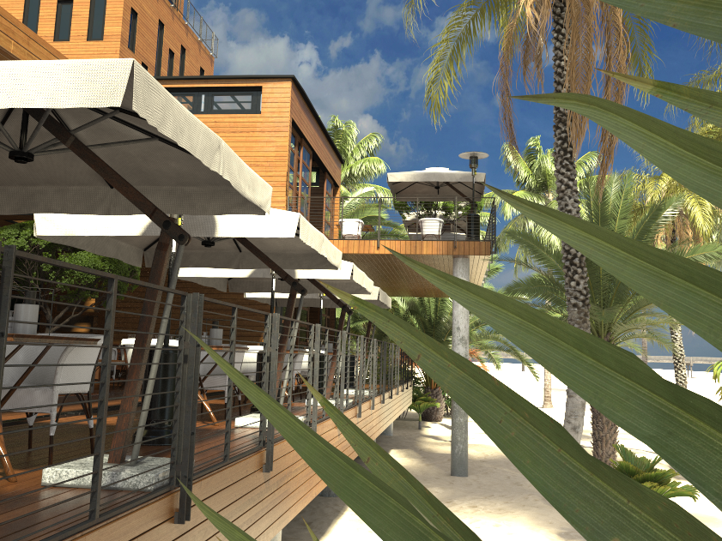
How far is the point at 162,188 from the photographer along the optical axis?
5560 mm

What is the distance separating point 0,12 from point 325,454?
6597 mm

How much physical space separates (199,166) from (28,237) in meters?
8.08

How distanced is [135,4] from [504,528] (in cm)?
2418

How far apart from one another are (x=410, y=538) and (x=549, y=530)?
11877 millimetres

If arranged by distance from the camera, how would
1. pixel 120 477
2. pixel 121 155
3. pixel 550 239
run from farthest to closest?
pixel 550 239 → pixel 121 155 → pixel 120 477

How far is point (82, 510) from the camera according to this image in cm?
333

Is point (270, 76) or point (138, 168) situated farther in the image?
point (270, 76)

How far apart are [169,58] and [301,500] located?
2829 cm

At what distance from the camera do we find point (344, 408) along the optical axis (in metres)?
9.86

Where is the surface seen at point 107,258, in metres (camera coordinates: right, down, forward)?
(-3.85, -0.19, 11.64)

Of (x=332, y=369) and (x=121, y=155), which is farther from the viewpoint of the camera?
(x=332, y=369)

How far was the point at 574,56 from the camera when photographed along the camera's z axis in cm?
1260

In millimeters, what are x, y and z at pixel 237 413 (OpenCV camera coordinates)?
(-1420, 1645, 8862)

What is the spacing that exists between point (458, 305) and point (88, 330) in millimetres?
8396

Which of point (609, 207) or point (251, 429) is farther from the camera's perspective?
point (609, 207)

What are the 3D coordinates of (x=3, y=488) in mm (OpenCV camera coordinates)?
(-1750, 1064, 3804)

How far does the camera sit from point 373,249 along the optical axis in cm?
1710

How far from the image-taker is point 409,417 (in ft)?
108

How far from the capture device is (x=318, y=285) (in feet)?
36.1

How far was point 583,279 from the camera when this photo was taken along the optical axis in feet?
43.7

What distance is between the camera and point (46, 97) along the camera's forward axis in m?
3.14

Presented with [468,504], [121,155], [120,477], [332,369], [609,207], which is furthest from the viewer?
[609,207]
